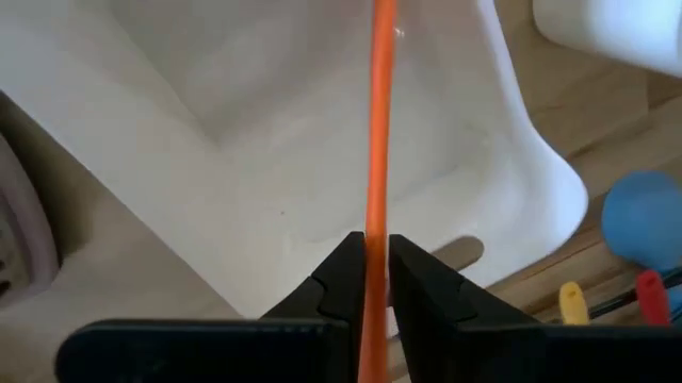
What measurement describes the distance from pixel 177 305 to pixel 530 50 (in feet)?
0.861

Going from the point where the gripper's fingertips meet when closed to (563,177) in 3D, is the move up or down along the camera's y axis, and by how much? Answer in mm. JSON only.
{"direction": "up", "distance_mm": 26}

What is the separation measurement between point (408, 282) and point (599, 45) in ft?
0.448

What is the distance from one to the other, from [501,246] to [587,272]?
17.5 centimetres

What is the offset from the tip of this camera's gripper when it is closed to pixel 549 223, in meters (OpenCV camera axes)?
(0.073, -0.007, 0.029)

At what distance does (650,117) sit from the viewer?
0.213 meters

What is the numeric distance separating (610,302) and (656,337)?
299 millimetres

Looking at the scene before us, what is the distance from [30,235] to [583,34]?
0.271 meters

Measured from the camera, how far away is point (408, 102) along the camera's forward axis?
18.5cm

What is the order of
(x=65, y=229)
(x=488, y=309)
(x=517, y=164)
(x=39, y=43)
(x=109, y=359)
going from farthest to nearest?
(x=65, y=229)
(x=517, y=164)
(x=39, y=43)
(x=488, y=309)
(x=109, y=359)

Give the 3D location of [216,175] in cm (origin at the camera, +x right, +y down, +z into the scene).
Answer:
(-6.4, -1.0, 17.5)

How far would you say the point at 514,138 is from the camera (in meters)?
0.151

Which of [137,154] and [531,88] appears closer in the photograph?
[137,154]

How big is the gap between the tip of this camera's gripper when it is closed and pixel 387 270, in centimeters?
0.9

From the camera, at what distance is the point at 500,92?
140 mm

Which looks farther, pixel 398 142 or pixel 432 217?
pixel 432 217

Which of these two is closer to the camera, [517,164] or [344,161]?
[517,164]

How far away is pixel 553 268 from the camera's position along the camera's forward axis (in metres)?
0.261

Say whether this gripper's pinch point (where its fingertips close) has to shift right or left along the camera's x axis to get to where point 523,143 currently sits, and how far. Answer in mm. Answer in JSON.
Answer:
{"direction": "right", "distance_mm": 66}

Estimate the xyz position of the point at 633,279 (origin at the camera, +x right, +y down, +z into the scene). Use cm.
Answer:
(23.6, 6.9, 27.8)

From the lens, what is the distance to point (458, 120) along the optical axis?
0.194 metres

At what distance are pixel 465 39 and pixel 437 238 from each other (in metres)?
0.122

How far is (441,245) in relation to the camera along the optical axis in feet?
0.765

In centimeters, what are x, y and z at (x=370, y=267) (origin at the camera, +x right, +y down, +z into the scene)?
(0.8, 2.1, 9.8)

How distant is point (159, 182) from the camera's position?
12.9 centimetres

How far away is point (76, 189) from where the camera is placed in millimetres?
182

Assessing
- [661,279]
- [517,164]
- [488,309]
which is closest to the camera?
[488,309]
